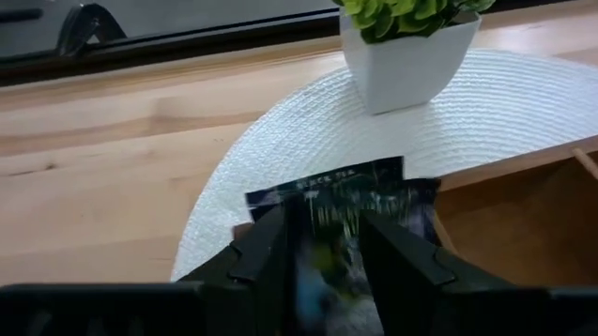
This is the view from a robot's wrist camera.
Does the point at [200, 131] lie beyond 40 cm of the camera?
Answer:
nope
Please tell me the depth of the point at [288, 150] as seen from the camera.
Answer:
approx. 21.9 cm
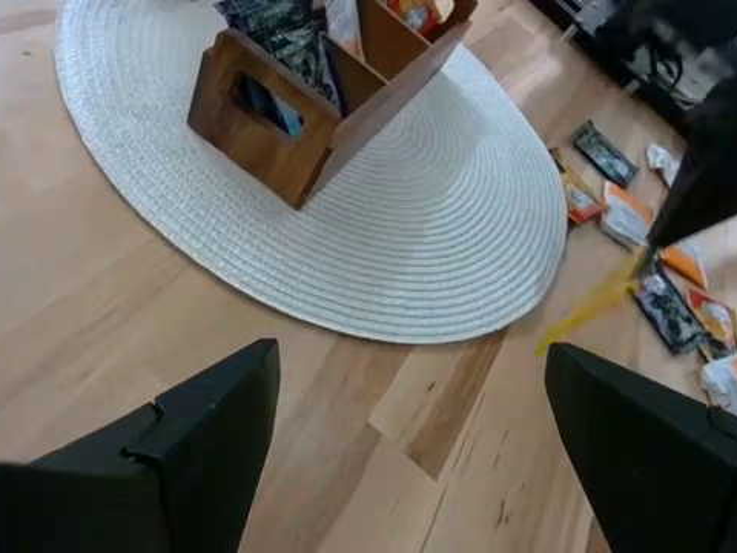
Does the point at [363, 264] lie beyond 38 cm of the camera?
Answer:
nope
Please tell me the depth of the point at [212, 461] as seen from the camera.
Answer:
approx. 7.2 cm
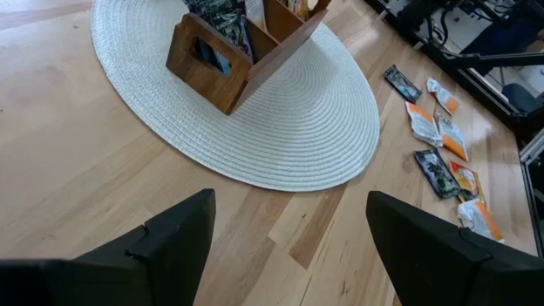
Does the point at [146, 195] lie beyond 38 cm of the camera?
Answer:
nope
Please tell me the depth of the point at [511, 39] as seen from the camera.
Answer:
approx. 61.2 cm
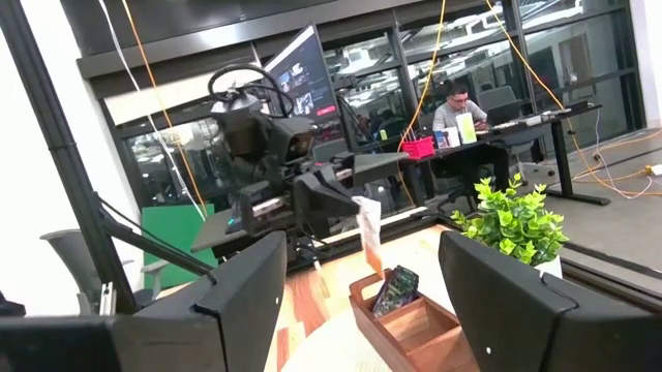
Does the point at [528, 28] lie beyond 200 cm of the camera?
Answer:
yep
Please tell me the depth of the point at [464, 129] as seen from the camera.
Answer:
approx. 241.6 cm
